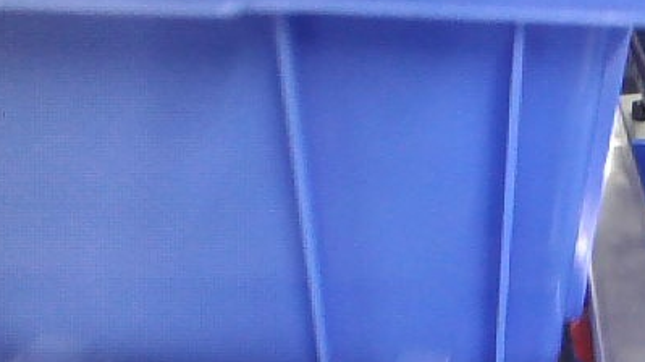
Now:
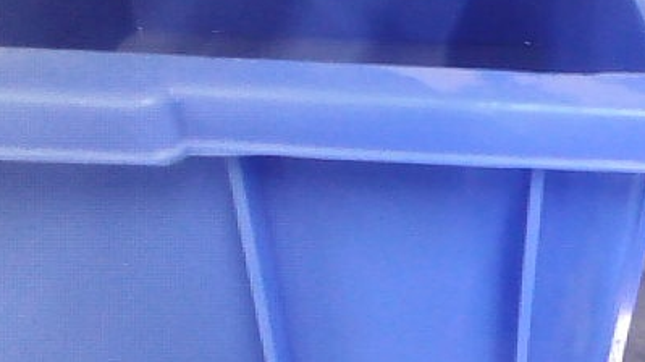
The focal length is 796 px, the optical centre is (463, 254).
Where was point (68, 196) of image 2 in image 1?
[141, 54]
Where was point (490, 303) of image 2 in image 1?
[483, 159]
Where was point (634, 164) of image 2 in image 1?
[596, 15]
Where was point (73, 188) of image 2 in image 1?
[146, 47]
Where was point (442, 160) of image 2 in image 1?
[443, 14]
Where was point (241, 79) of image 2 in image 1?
out of view
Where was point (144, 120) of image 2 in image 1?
out of view
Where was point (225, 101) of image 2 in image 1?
out of view
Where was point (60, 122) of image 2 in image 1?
out of view
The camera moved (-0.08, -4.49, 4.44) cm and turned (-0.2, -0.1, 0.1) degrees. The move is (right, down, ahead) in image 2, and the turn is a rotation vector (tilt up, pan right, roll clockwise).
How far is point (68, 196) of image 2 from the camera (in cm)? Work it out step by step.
In image 1: (141, 54)
Lens distortion: small
With the camera's turn undone = (141, 54) rotated by (0.2, 0.1, -0.1) degrees = (142, 52)
Disparity in y = 52 - 196 = -144 px
Pixels from centre = 52 - 254 = -202 px
Depth = (focal length * move down - pixels from centre * move ahead) / disparity = (796 * (-4.49) - (-202) * 4.44) / (-144) = (-3574.04 - (-896.88)) / (-144) = -2677.16 / (-144) = 18.6 cm
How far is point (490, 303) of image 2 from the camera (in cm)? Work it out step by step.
In image 1: (483, 159)
Lens distortion: small
With the camera's turn undone = (483, 159) rotated by (0.2, 0.1, -0.1) degrees = (484, 156)
Disparity in y = 156 - 303 = -147 px
Pixels from centre = 156 - 254 = -98 px
Depth = (focal length * move down - pixels from centre * move ahead) / disparity = (796 * (-4.49) - (-98) * 4.44) / (-147) = (-3574.04 - (-435.12)) / (-147) = -3138.92 / (-147) = 21.4 cm
